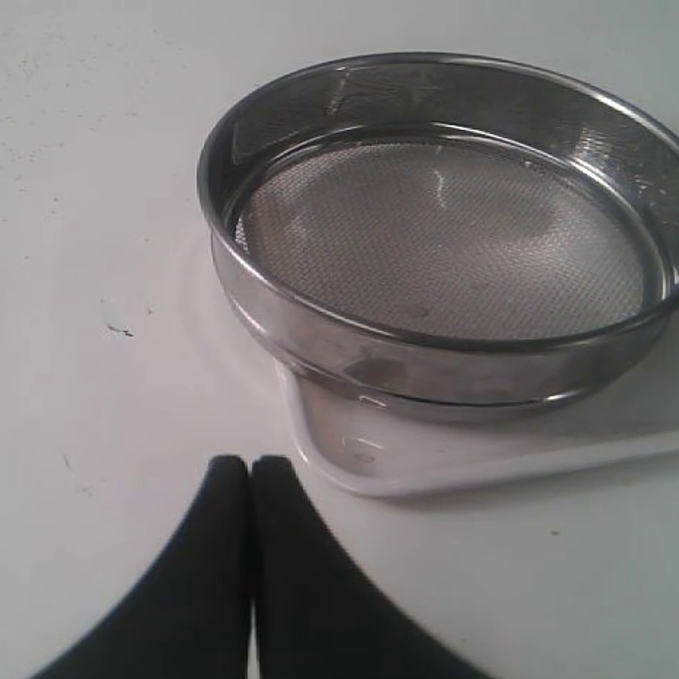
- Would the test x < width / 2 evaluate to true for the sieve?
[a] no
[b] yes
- a
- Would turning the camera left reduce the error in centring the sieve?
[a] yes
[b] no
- b
